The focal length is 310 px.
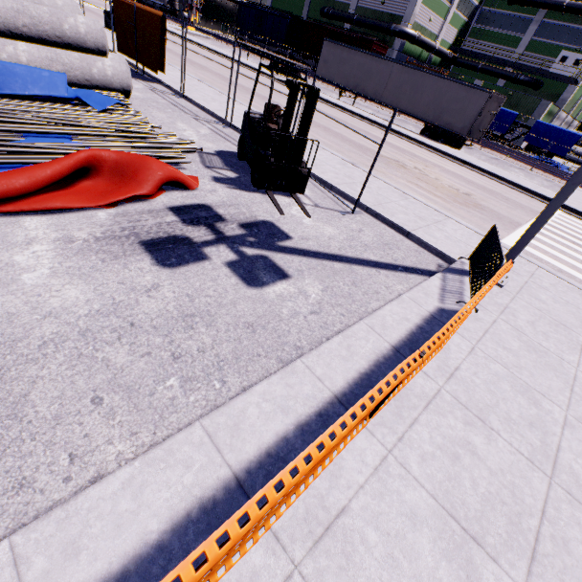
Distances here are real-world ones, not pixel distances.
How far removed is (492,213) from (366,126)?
11695 millimetres

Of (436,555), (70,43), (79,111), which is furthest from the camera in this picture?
(70,43)

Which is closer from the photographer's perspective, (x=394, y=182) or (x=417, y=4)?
(x=394, y=182)

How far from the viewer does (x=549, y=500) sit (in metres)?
2.90

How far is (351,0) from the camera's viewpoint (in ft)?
127

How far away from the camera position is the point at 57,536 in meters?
1.83

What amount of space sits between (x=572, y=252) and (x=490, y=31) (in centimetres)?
4997

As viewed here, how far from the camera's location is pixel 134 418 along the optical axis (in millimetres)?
2606

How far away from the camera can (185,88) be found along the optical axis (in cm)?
1290

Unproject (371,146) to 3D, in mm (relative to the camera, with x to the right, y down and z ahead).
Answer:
(3998, -7123, 15331)

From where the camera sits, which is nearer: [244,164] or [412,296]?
[412,296]

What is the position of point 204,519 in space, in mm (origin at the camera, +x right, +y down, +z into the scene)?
(-601, 1582, 2090)

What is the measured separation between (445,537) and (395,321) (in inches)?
99.9

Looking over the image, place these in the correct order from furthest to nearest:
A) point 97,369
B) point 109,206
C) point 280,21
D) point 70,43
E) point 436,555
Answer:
point 280,21
point 70,43
point 109,206
point 97,369
point 436,555

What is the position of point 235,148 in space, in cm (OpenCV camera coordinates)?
(-164, -414, 899)

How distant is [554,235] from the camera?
11626 mm

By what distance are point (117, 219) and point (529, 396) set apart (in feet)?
20.8

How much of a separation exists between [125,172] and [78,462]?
4735 millimetres

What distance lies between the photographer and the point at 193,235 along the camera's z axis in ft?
16.4

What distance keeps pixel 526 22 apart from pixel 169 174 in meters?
57.2

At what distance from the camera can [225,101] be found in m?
13.0

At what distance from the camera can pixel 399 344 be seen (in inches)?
160

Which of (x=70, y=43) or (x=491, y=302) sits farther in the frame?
(x=70, y=43)
